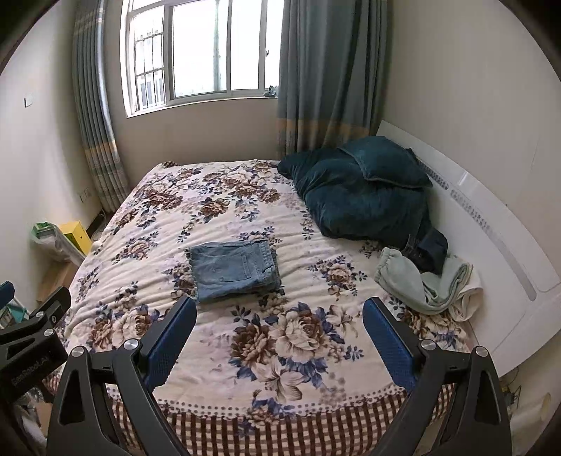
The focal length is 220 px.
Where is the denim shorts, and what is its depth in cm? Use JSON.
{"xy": [244, 266], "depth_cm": 75.2}
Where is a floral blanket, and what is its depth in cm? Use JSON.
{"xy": [285, 371], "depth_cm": 53.1}
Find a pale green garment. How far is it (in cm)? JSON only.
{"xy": [429, 293], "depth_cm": 66.1}
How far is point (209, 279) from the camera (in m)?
0.706
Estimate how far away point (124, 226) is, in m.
0.963
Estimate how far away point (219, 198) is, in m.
1.164
